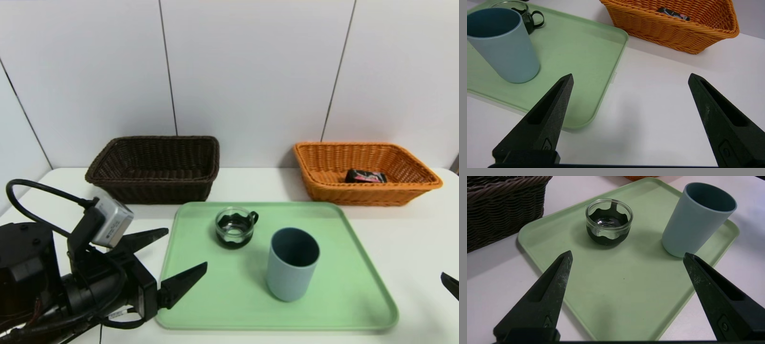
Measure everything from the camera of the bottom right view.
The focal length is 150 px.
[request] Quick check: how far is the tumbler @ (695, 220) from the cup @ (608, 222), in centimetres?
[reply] Just about 14.3 cm.
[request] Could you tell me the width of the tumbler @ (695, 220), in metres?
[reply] Approximately 0.065 m.
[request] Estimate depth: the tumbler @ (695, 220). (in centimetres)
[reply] It's roughly 20.0 cm from the lens.
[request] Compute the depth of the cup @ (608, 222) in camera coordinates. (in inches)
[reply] 10.9 in or so.
